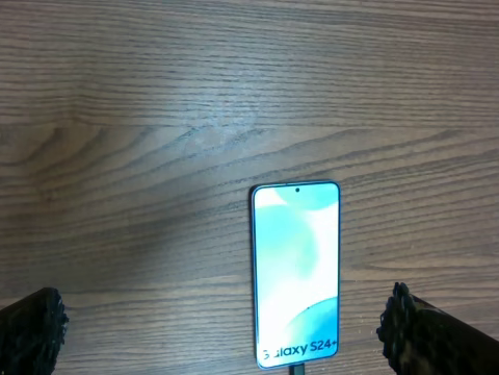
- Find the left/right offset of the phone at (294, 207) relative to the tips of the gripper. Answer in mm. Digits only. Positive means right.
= 52
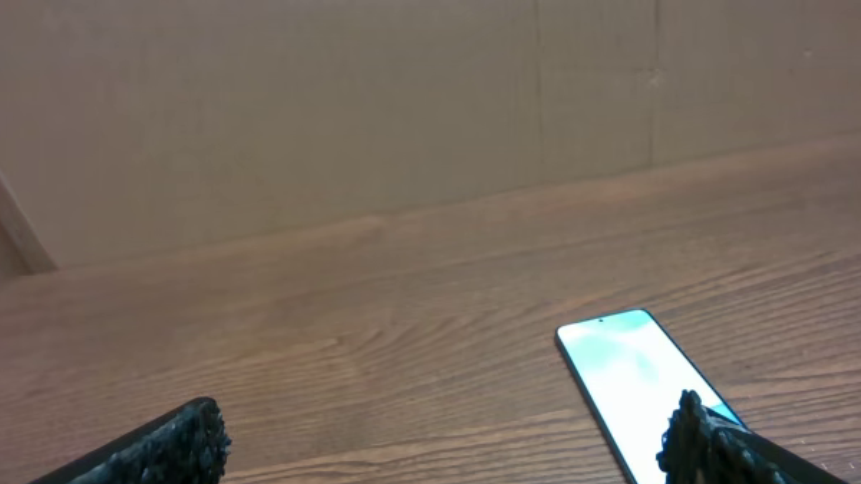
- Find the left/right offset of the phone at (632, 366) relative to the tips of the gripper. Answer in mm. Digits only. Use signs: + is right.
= 122
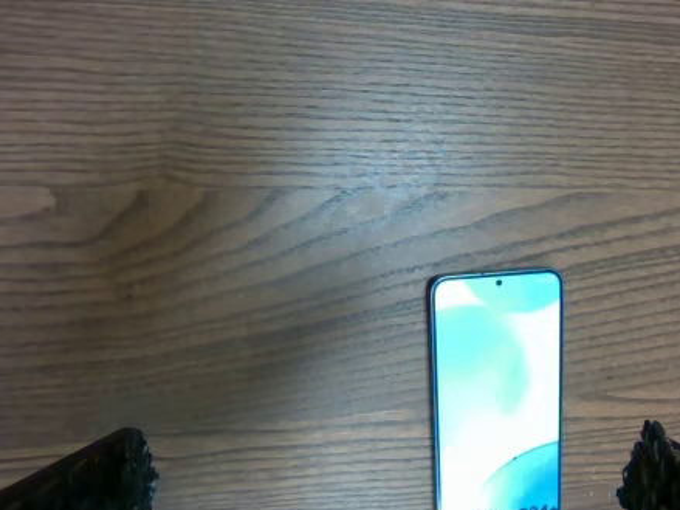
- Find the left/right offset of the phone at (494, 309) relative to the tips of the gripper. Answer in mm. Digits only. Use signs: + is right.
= 52
